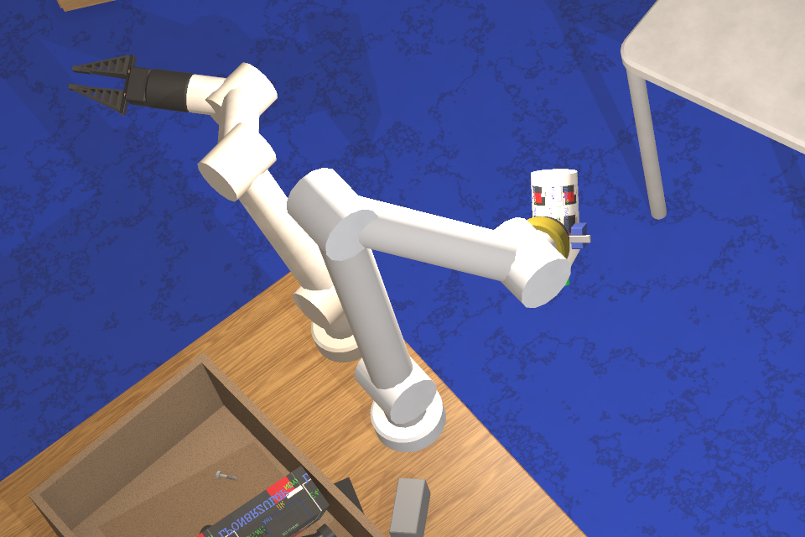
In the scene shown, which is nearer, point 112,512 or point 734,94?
point 112,512

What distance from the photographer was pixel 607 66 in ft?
13.521

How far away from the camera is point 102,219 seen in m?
4.154

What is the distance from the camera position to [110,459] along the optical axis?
9.631 feet

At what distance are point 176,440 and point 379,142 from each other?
1241 mm

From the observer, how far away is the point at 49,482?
288.4 centimetres

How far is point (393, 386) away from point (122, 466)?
40.8cm

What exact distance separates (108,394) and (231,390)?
106.8cm

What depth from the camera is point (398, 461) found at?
2939 millimetres

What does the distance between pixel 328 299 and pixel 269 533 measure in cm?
34.4

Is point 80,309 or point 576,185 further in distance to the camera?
point 80,309

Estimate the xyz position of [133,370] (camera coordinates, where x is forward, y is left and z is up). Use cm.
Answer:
(395.0, 48.7, -18.4)

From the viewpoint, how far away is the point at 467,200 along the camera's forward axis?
401.3cm

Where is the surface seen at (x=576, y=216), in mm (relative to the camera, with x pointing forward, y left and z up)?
(2864, -228, 68)

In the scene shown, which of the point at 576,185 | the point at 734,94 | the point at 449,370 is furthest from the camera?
the point at 449,370

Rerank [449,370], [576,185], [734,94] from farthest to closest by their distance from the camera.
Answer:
[449,370]
[734,94]
[576,185]

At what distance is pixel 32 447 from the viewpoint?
390.1 cm

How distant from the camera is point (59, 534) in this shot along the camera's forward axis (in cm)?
290.4

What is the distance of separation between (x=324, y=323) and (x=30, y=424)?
114.0cm

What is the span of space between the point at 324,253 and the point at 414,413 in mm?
371

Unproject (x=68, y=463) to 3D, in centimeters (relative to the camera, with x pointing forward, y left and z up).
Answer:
(289.5, 44.3, -25.9)

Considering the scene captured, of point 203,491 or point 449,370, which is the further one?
point 449,370

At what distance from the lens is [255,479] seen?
116.64 inches
